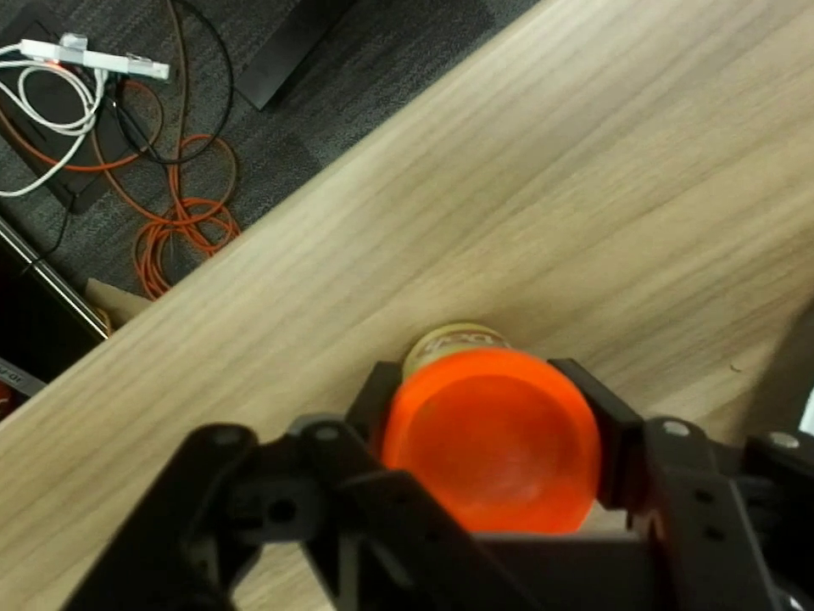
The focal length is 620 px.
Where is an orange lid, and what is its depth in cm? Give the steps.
Location: (493, 441)
Endpoints: (400, 383), (596, 496)
Span in pixels = √((596 - 400)² + (496 - 383)²) = 226 px
Actual span ≈ 5.2 cm
Distance = focal length × actual span / span in pixels = 620 × 5.2 / 226 = 14.3 cm
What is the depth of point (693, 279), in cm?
18.4
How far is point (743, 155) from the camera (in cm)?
17.4
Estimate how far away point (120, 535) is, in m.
0.093
